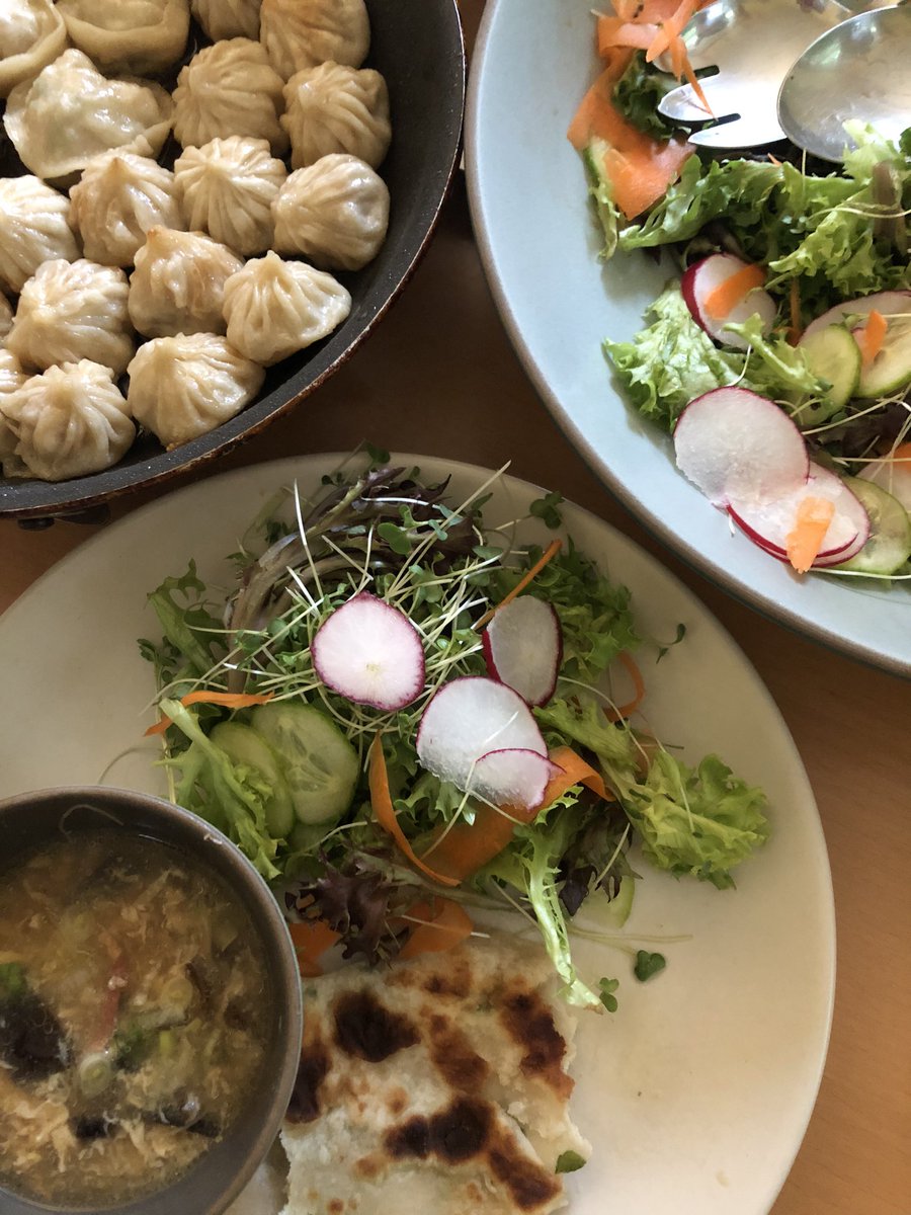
lens-to-cucumber slice at x=262, y=763 distance (mm)	398
the sliced radish at x=783, y=517 depth (mm)	381
the steamed dumpling at x=189, y=385 to the cucumber slice at x=262, y=763 straight line (mm)	115
est. distance the point at x=1, y=712 to the point at x=489, y=500 (mm)	168
